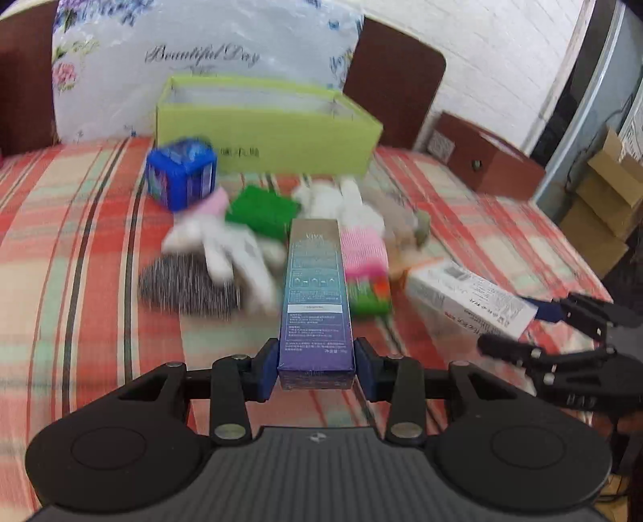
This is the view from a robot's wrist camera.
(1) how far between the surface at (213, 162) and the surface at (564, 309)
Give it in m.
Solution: 0.361 metres
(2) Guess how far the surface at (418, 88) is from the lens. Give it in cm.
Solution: 48.9 centimetres
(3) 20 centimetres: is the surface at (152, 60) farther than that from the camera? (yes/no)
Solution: yes
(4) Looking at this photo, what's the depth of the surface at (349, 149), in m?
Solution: 0.367 metres
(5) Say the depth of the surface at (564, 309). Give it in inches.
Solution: 7.7 inches
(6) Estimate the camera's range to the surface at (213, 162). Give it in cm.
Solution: 27.2 centimetres
